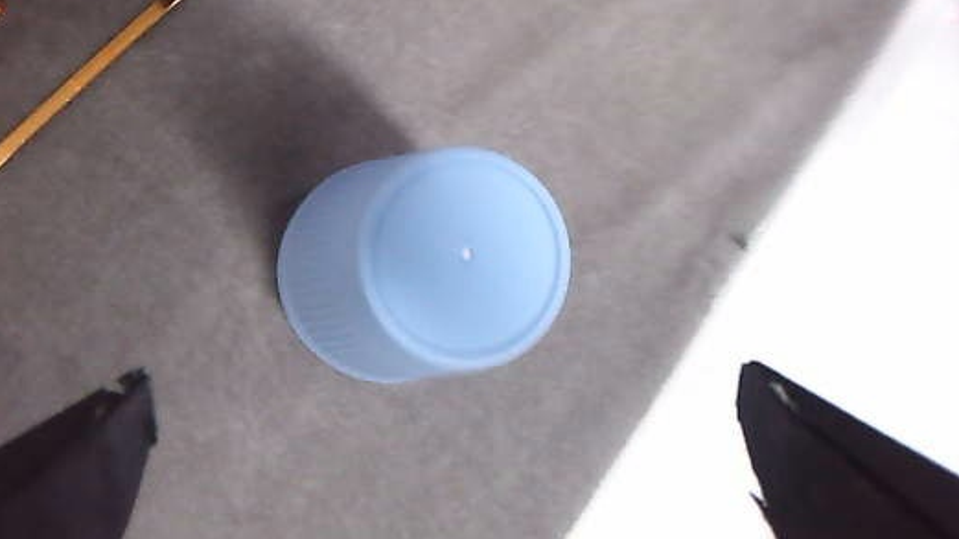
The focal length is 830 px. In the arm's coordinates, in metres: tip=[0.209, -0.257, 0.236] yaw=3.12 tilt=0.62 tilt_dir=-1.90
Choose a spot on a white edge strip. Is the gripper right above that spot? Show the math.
White edge strip: at (878, 300)
Going straight down, the gripper lands at: (334, 389)
Gap right in the picture ≈ 0.254 m
Gap up in the picture ≈ 0.039 m
Picture right, in the arm's axes = (cos(yaw), sin(yaw)) = (cos(3.12), sin(3.12)) = (-1.000, 0.022)
Picture up, in the arm's axes = (-sin(yaw), cos(yaw)) = (-0.022, -1.000)
Move = gap right · picture right + gap up · picture up = 0.254 · (-1.000, 0.022) + 0.039 · (-0.022, -1.000) = (-0.255, -0.033) m
Target = tip + move = (0.209, -0.257) + (-0.255, -0.033) = (-0.046, -0.290) m
Length of the move = √((-0.255)² + (-0.033)²) = 0.257 m
Lined up (within 0.02 m)? 0.257 ≥ 0.02, so no
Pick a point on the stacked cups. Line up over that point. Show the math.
Stacked cups: at (424, 265)
Going straight down, the gripper lands at: (334, 389)
Gap right in the picture ≈ 0.010 m
Gap up in the picture ≈ 0.030 m
Picture right, in the arm's axes = (cos(yaw), sin(yaw)) = (cos(3.12), sin(3.12)) = (-1.000, 0.022)
Picture up, in the arm's axes = (-sin(yaw), cos(yaw)) = (-0.022, -1.000)
Move = gap right · picture right + gap up · picture up = 0.010 · (-1.000, 0.022) + 0.030 · (-0.022, -1.000) = (-0.011, -0.030) m
Target = tip + move = (0.209, -0.257) + (-0.011, -0.030) = (0.198, -0.287) m
Length of the move = √((-0.011)² + (-0.030)²) = 0.032 m
Lined up before the move (within 0.02 m)? 0.032 ≥ 0.02, so no
